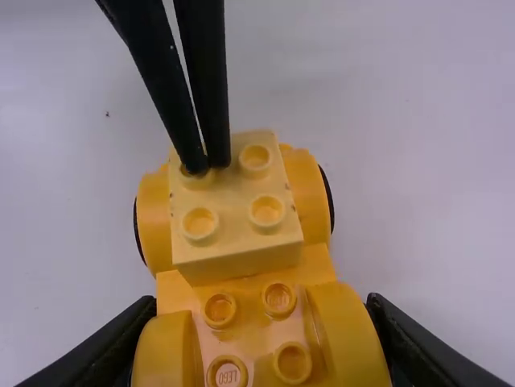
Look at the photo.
Query: How much should the claw move across and up or down to aim at the block at (235, 222)? I need it in inches. Answer in a sentence.
Result: The sideways and vertical offset from the gripper's axis to the block at (235, 222) is 0.2 inches left and 1.3 inches up.
